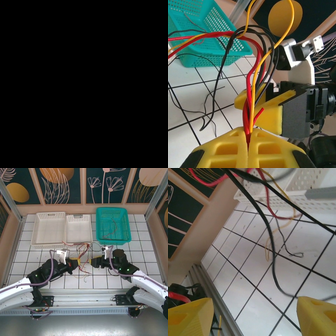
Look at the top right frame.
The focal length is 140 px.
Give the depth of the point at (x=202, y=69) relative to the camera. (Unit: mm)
It's roughly 447 millimetres from the lens.
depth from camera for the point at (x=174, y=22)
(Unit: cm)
Close to 33.6 centimetres.
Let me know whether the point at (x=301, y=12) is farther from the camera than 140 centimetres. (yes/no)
no
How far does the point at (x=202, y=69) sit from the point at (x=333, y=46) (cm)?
That's roughly 54.9 centimetres.
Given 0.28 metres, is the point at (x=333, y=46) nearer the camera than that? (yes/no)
no
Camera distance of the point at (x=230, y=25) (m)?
Roughly 0.556 metres.
